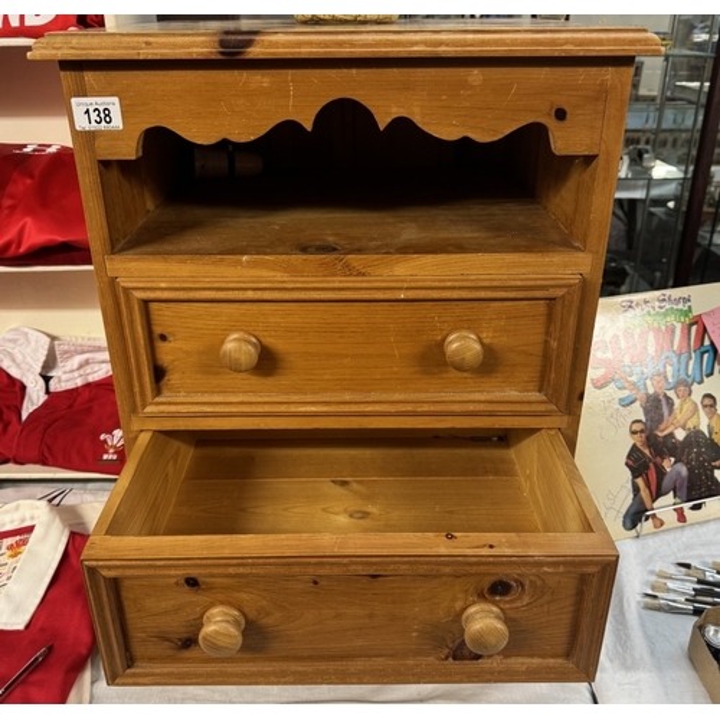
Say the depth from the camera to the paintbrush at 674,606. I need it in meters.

About 1.08 meters.

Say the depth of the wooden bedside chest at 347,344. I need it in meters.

About 0.95 meters.

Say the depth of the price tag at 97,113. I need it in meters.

About 0.88 meters.

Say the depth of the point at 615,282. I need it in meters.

About 1.61 meters.

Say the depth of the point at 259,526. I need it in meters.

About 1.01 meters.

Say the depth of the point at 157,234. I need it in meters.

About 0.97 meters.

